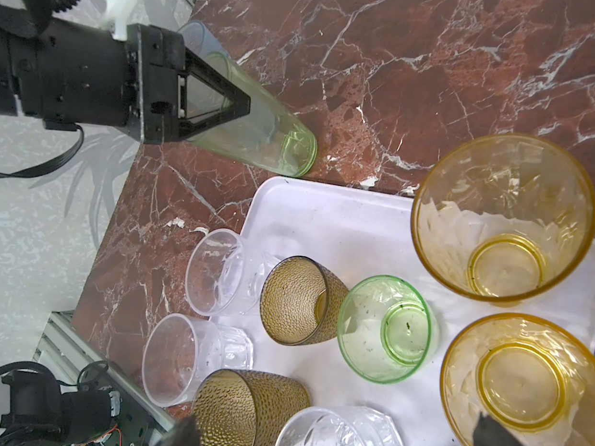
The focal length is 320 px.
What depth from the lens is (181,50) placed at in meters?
0.228

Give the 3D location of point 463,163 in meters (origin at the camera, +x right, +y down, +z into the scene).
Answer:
(0.095, -0.031, 0.177)

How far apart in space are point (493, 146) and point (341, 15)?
400 mm

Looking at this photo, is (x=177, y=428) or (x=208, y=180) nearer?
(x=177, y=428)

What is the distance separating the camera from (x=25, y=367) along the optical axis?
0.472 meters

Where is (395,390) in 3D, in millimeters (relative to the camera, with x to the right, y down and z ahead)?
(92, 145, 281)

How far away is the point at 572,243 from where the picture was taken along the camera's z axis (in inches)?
5.43

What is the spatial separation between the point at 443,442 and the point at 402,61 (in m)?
0.383

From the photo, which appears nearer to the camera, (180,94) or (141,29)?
(141,29)

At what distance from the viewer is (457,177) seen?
0.181m

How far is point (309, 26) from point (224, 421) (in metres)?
0.508

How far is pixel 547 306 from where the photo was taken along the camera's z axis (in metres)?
0.232

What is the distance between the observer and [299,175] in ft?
1.422

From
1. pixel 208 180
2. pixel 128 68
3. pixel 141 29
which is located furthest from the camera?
pixel 208 180

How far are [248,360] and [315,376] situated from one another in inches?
3.77

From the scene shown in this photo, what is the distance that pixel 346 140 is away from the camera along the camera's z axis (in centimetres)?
41.0

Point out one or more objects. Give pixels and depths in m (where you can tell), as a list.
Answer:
- pale lilac tray [333, 216]: 0.382 m
- tall green glass [269, 126]

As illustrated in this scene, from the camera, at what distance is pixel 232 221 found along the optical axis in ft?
1.600
